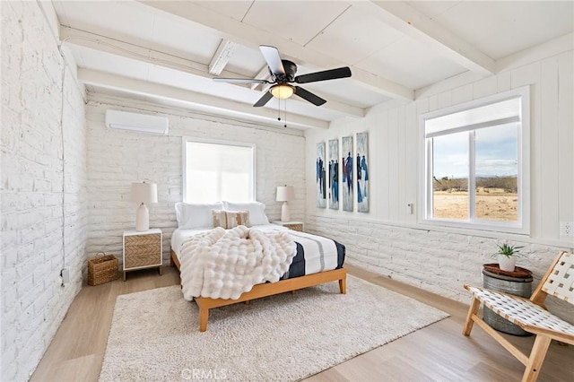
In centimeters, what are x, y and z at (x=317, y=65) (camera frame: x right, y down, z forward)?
(29, -120, 245)

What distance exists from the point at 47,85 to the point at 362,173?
12.3ft

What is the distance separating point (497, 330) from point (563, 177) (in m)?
1.45

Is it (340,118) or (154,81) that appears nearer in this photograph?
(154,81)

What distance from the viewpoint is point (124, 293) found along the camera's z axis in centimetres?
295

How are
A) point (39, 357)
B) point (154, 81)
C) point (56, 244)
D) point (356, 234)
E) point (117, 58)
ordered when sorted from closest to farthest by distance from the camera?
1. point (39, 357)
2. point (56, 244)
3. point (117, 58)
4. point (154, 81)
5. point (356, 234)

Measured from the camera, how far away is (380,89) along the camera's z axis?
305 centimetres

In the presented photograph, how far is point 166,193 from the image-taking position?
4066mm

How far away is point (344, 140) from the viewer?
446 centimetres

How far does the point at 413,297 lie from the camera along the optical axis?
9.68 ft

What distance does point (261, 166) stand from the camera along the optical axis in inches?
194

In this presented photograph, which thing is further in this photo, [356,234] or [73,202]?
[356,234]

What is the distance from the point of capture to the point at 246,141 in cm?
477

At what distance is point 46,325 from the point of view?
1.89 meters

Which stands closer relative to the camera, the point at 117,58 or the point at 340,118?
the point at 117,58

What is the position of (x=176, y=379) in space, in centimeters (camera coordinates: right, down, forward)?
(-70, 119, 161)

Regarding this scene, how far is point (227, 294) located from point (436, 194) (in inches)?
109

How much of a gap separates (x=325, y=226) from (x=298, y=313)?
2.51 metres

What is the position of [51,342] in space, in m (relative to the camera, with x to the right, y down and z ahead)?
(-1.80, 1.17, 1.97)

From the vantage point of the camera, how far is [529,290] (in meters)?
2.22

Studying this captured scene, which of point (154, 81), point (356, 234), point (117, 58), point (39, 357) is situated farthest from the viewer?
point (356, 234)

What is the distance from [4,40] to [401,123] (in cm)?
379

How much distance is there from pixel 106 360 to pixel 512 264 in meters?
3.33
